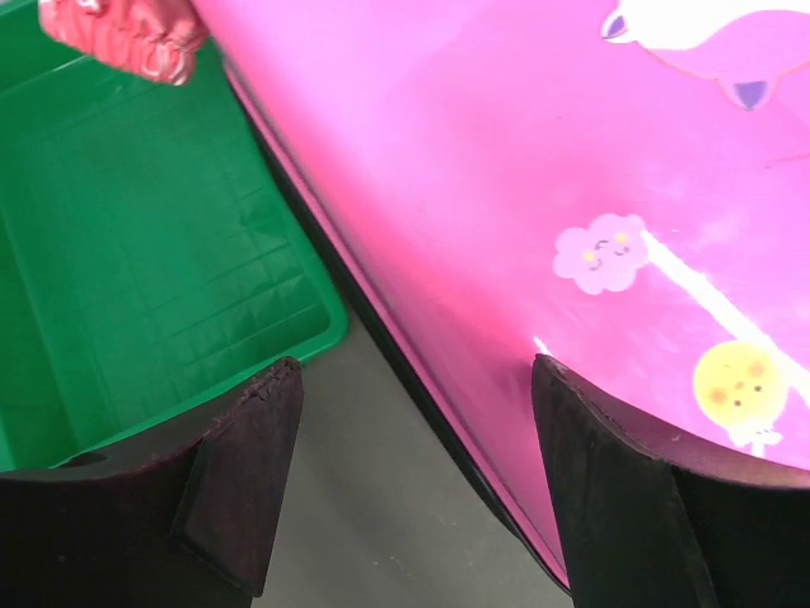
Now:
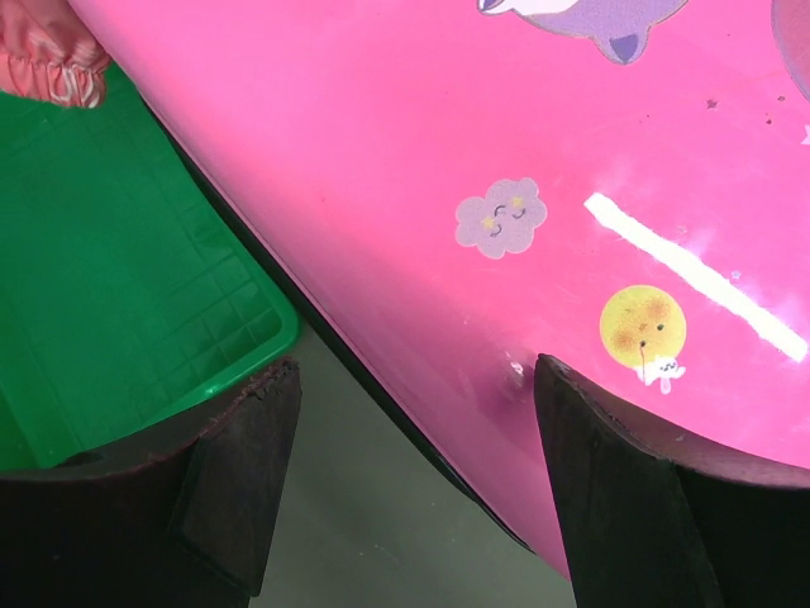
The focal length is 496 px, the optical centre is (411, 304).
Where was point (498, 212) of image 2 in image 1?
[599, 246]
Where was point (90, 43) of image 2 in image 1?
[190, 23]
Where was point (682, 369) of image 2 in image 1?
[779, 436]
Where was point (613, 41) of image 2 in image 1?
[739, 85]
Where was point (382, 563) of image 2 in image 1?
[396, 575]
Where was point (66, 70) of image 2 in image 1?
[161, 46]
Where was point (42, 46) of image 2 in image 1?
[144, 21]
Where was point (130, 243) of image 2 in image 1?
[187, 221]
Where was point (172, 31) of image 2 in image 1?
[285, 21]
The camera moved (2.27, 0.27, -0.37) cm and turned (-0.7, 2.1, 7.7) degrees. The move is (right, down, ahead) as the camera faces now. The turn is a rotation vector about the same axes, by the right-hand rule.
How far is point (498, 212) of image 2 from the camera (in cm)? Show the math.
Match in image 1: (599, 246)
Lens distortion: small
Without the rotation = (599, 246) rotated by (0.7, -2.1, -7.7) degrees = (569, 217)
Shift in x = 569 - 498 = 71 px
Pixels from centre = 569 - 411 = 158 px
Depth = (focal length · move right - pixels from centre · move ahead) / shift = (496 · 2.27 - 158 · (-0.37)) / 71 = (1125.92 - (-58.46)) / 71 = 1184.38 / 71 = 16.7 cm
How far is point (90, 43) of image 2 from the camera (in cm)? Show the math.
Match in image 1: (190, 23)
Lens distortion: small
Without the rotation = (190, 23) rotated by (0.7, -2.1, -7.7) degrees = (129, 44)
Shift in x = 129 - 90 = 39 px
Pixels from centre = 129 - 411 = -282 px
Depth = (focal length · move right - pixels from centre · move ahead) / shift = (496 · 2.27 - (-282) · (-0.37)) / 39 = (1125.92 - 104.34) / 39 = 1021.58 / 39 = 26.2 cm
